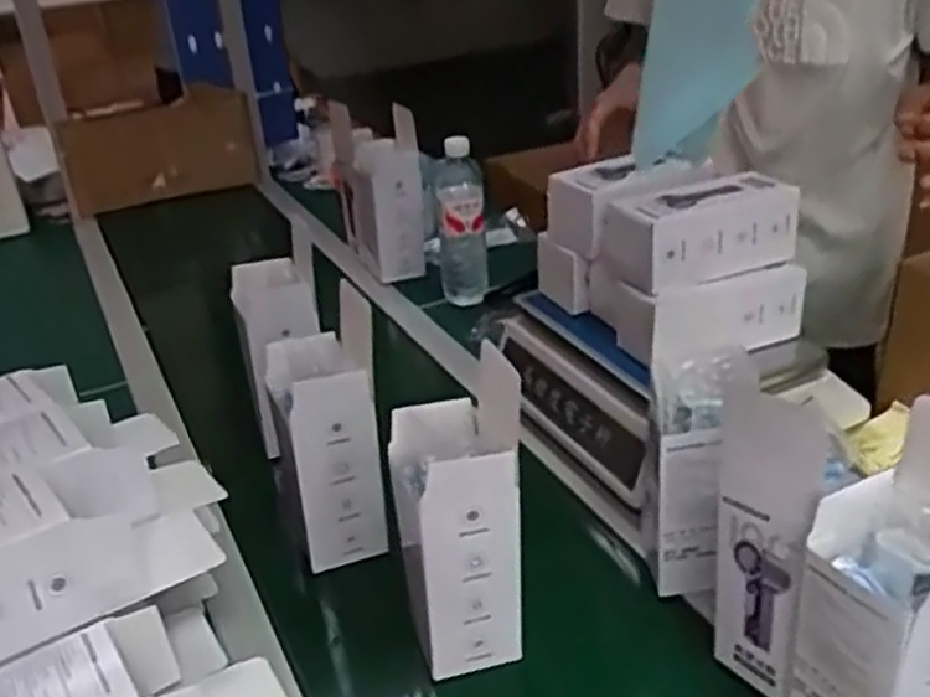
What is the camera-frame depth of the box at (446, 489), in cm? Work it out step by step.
Edges: (485, 340), (485, 669)
Physical size parallel to the image plane ≈ 24.5 cm
Size in the image = 669 - 340 = 329 px
Focal length ≈ 890 px
Distance from the camera = focal length · physical size / size in the image = 890 · 24.5 / 329 = 66.3 cm
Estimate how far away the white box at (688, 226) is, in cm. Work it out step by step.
Edges: (602, 255), (799, 204)
Physical size parallel to the image plane ≈ 19.2 cm
Size in the image = √((799 - 602)² + (255 - 204)²) = 203 px
Distance from the camera = focal length · physical size / size in the image = 890 · 19.2 / 203 = 84.2 cm
